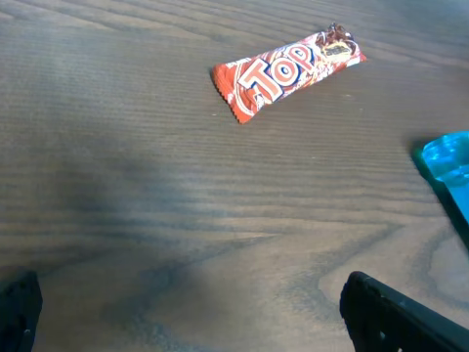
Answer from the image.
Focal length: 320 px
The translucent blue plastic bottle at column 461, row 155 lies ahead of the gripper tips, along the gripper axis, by 173 mm.
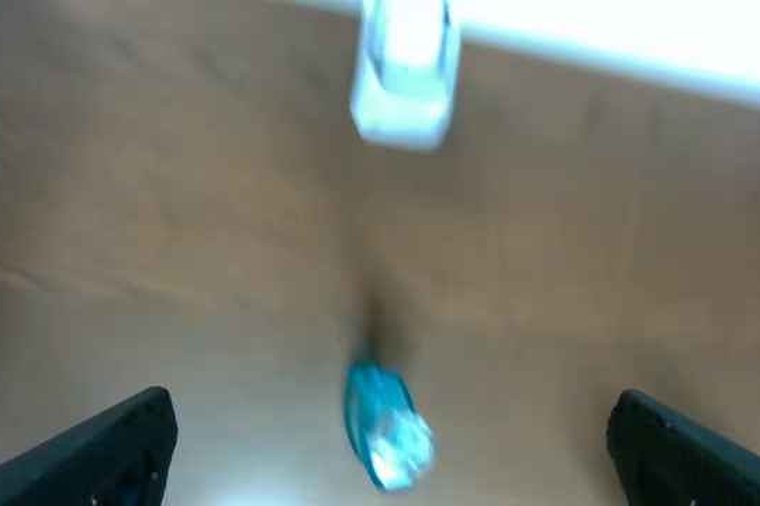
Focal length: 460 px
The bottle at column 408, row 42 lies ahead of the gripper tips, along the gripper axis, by 398 mm.
